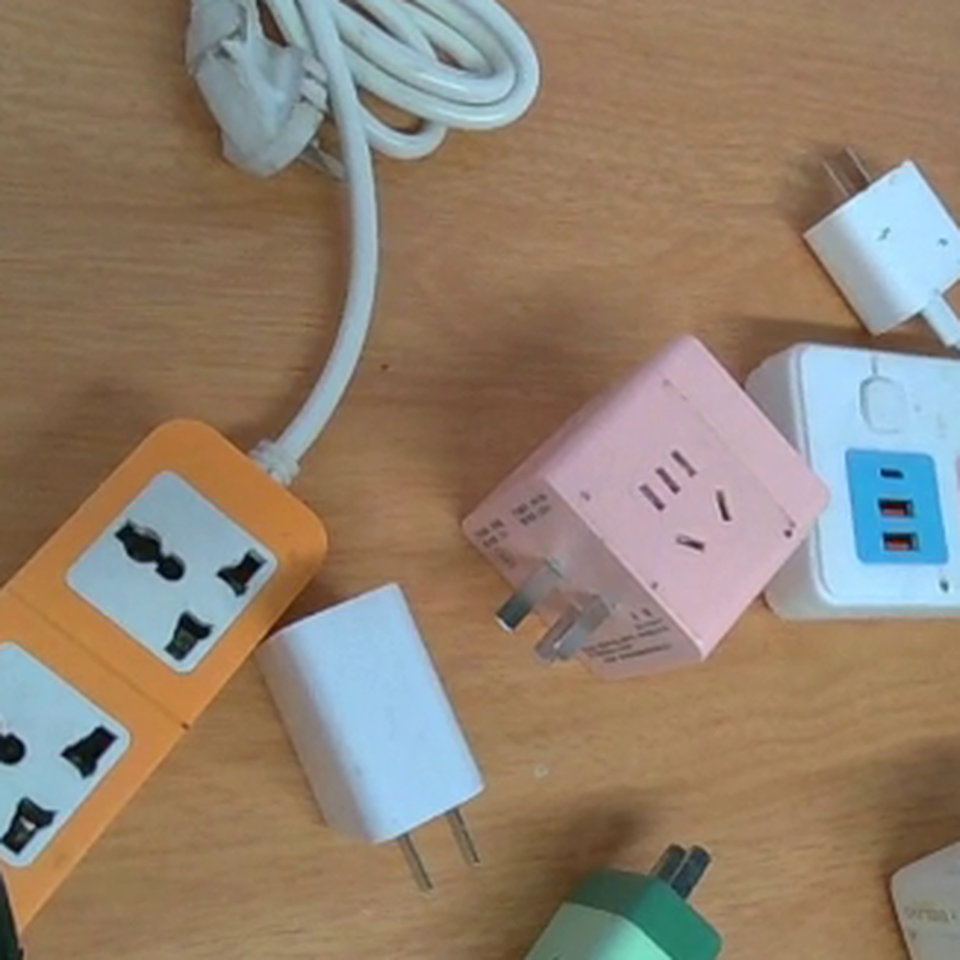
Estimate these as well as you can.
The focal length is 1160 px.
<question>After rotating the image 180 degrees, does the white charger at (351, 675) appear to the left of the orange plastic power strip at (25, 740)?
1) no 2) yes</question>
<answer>2</answer>
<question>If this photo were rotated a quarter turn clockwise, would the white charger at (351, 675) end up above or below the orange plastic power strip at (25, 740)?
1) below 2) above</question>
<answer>1</answer>
